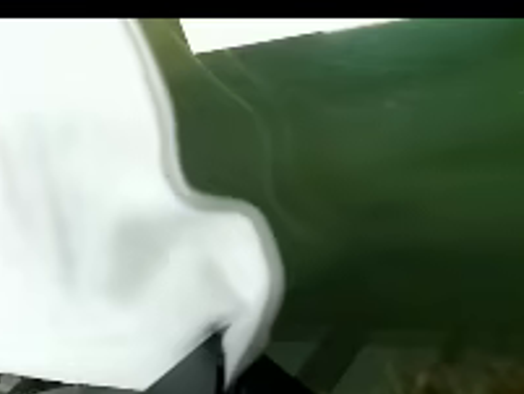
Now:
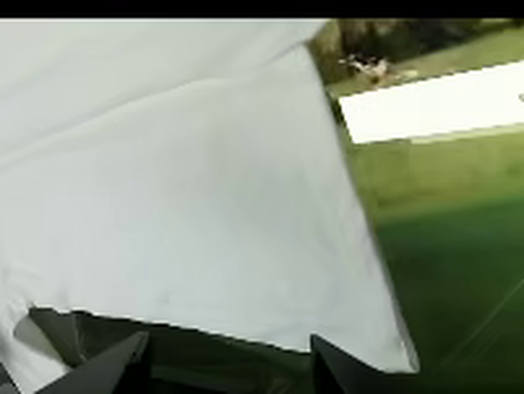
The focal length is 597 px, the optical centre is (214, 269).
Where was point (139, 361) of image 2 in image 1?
on the gripper
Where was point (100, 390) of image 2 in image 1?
on the gripper
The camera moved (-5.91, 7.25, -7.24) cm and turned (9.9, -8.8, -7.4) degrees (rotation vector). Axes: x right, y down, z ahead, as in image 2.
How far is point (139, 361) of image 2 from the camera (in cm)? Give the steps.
In image 1: it moves with the camera, so can't triangulate
Estimated depth: about 18.3 cm
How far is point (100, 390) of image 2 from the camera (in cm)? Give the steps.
In image 1: it moves with the camera, so can't triangulate
Estimated depth: about 15.9 cm
